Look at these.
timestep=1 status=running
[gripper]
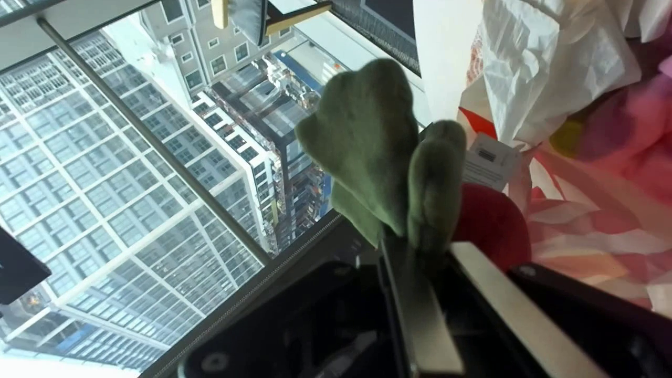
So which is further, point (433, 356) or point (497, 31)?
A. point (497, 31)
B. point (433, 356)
A
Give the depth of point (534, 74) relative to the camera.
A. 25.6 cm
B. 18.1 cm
A
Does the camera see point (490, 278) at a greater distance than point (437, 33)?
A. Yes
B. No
B
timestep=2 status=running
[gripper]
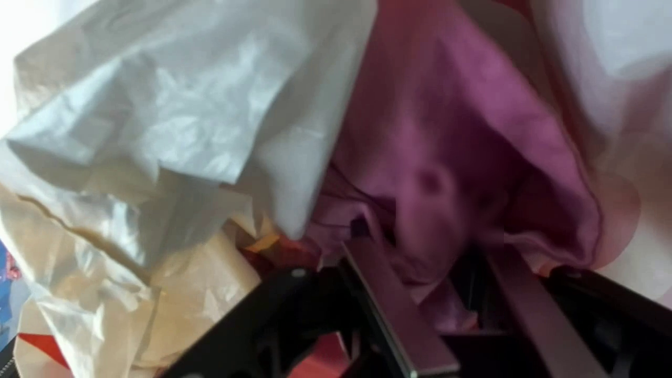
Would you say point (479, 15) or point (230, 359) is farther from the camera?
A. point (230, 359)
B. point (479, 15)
B
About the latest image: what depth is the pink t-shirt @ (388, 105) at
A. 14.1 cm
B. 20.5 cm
A
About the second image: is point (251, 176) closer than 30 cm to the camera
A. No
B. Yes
B
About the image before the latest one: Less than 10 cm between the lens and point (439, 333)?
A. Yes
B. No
A
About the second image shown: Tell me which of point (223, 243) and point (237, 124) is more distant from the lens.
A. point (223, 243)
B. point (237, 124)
A
